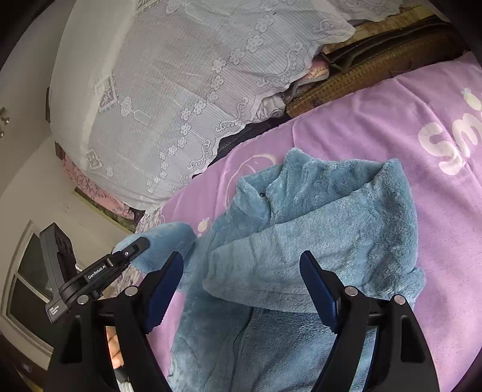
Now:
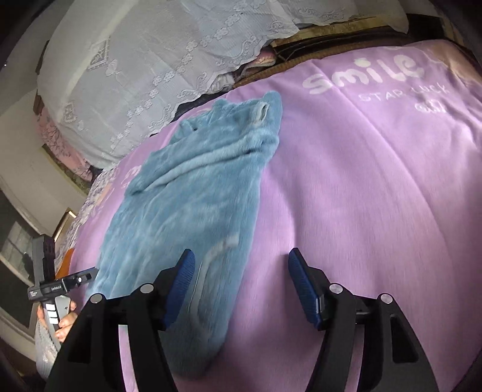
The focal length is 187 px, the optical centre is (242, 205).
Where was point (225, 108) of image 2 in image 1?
[306, 169]
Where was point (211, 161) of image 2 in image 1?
hidden
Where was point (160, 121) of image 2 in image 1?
[200, 159]
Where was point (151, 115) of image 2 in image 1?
[188, 154]
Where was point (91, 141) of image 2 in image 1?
[125, 186]
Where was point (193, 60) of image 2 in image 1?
[226, 83]
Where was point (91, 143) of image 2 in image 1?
[125, 187]
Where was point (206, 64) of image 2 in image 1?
[244, 86]
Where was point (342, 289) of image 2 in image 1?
on the gripper
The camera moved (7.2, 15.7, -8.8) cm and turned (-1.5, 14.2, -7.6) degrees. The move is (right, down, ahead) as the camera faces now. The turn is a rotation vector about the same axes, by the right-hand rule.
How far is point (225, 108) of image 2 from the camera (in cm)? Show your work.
In image 1: (306, 169)
Lens distortion: too large to triangulate
Estimated depth ≈ 36.0 cm
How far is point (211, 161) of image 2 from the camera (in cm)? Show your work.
In image 1: hidden, so can't triangulate
Estimated depth ≈ 24.2 cm
